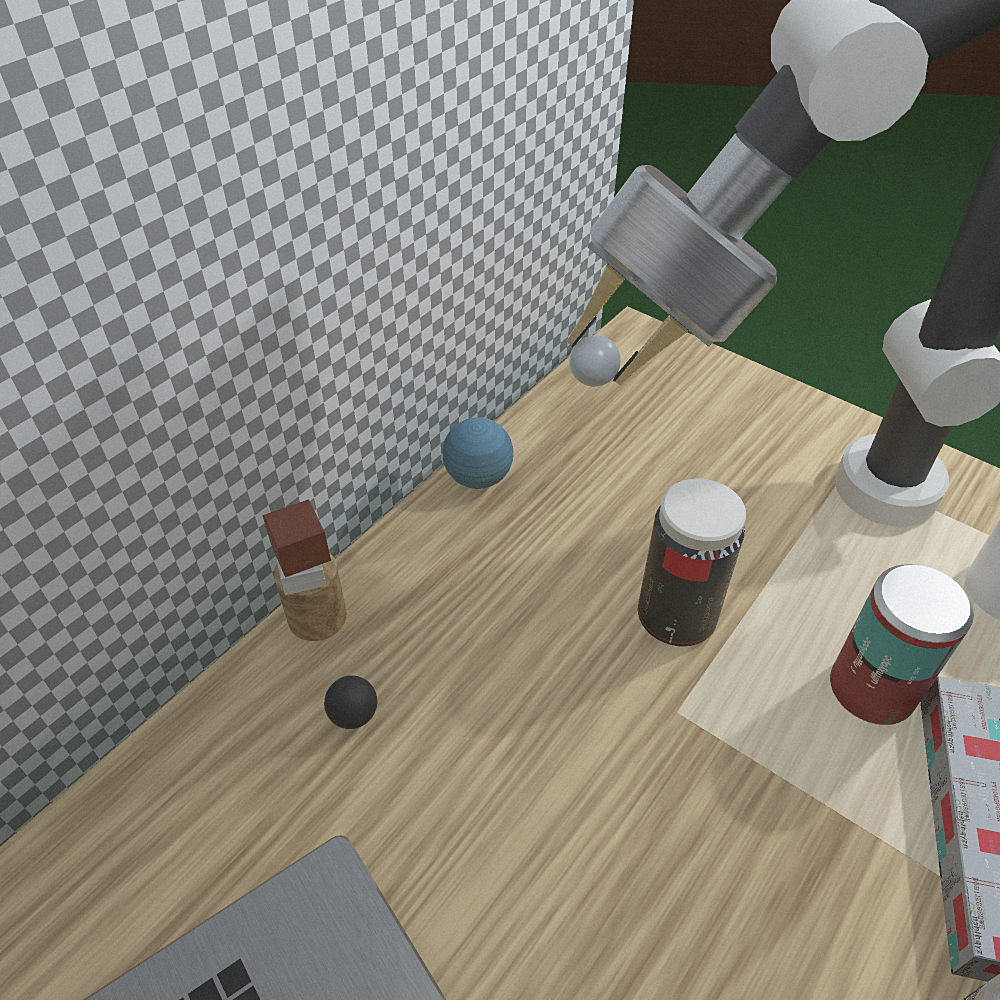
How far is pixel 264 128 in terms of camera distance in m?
0.574

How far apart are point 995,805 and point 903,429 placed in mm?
312

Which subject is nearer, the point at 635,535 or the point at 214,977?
the point at 214,977

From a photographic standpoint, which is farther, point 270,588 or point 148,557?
point 270,588

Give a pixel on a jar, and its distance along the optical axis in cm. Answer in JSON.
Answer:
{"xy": [690, 561], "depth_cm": 65.2}

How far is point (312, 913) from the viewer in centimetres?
58.7

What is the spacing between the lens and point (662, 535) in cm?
66.1

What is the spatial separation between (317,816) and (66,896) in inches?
6.71

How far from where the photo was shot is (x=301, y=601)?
0.700 meters

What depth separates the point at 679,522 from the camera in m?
0.646

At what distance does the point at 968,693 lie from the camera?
665 millimetres

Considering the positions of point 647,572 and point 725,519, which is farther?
point 647,572

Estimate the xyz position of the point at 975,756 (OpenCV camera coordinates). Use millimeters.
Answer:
(333, 180, 632)

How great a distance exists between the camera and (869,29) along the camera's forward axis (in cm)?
52.0

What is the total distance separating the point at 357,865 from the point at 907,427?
56.2 centimetres

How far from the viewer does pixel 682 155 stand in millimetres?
3003

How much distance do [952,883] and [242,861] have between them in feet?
1.561

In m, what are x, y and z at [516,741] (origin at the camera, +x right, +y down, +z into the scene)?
(0.012, 0.183, 0.682)
